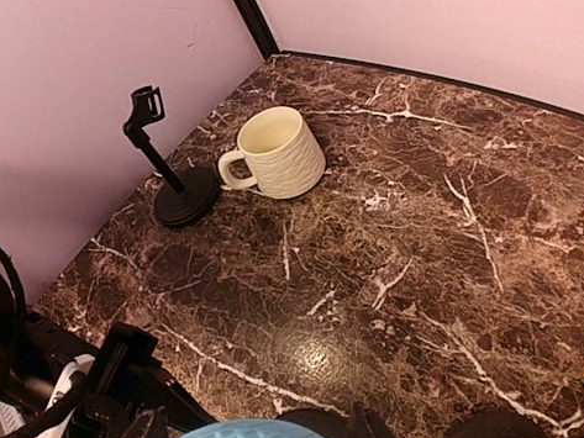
whats closer to the camera pixel [52, 383] or pixel [277, 104]
Tell me briefly.
Pixel [52, 383].
What depth would a depth sensor at the camera report for pixel [438, 427]? Give it in millimetres. Tell me briefly.
It's roughly 337 mm from the lens.
Pixel [59, 416] is how far from the camera? Give it in millimetres. Tell me briefly.
It's roughly 127 mm from the lens.
